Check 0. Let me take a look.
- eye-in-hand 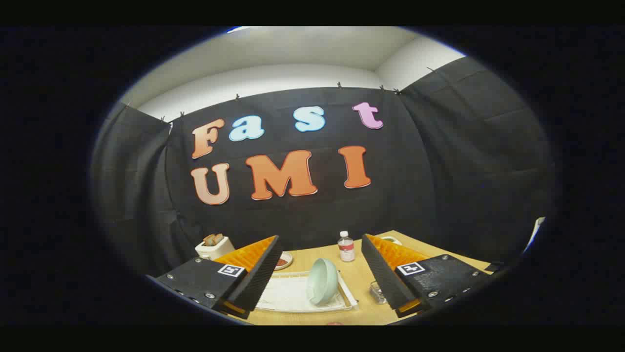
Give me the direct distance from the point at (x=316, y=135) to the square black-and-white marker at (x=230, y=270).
My estimate is 32.1 inches.

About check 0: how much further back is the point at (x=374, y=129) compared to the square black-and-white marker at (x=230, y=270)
Just about 30.4 inches.

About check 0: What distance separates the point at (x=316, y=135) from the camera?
31.7 inches, roughly.

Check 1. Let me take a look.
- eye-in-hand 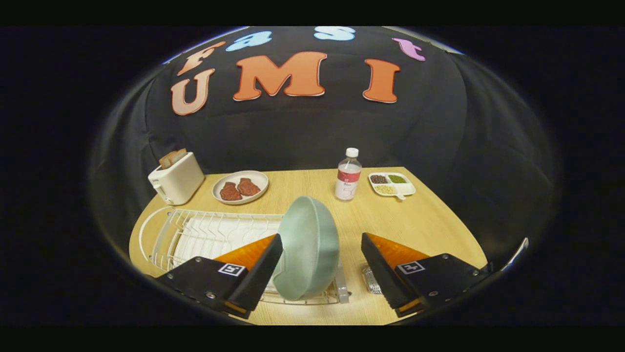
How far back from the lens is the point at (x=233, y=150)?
Looks like 23.8 inches.

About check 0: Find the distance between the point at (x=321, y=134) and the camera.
The depth is 31.8 inches.

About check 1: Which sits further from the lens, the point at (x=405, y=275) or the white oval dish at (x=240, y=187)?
The white oval dish at (x=240, y=187).

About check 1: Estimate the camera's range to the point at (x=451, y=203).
That's 25.8 inches.

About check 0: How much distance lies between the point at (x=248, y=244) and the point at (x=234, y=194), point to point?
That's roughly 12.9 inches.

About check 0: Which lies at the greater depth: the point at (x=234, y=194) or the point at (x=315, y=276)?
The point at (x=234, y=194), I'd say.

